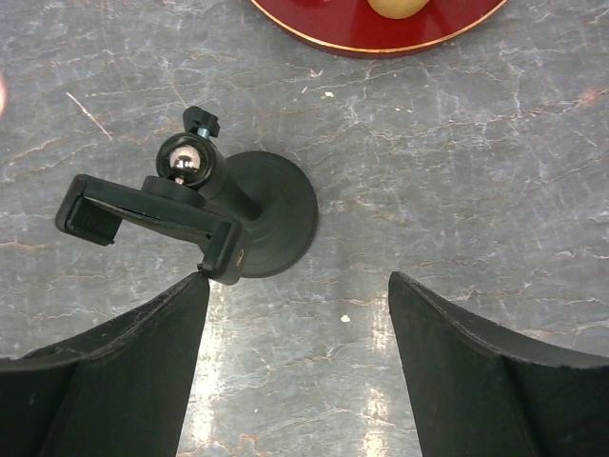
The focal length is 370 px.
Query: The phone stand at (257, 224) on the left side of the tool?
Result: yes
